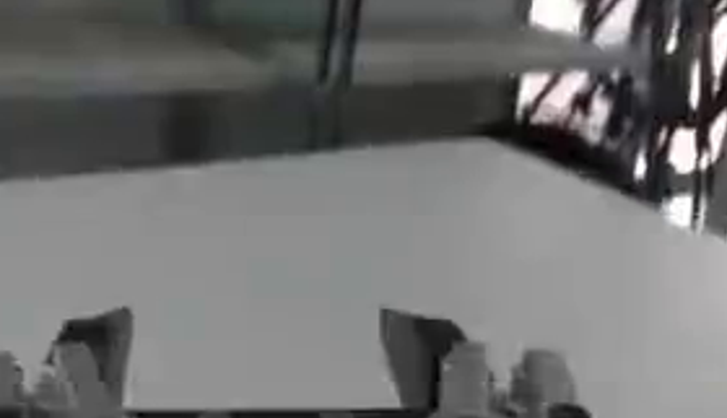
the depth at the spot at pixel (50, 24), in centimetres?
Approximately 133.6 cm.

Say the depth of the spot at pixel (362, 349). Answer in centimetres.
Approximately 46.9 cm.

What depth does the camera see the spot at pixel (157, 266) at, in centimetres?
Approximately 51.1 cm.

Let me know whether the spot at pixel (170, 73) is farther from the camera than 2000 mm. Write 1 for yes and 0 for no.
0

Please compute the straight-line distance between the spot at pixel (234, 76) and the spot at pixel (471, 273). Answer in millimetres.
Approximately 799 mm.

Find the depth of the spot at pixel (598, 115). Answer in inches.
Approximately 97.5 in.

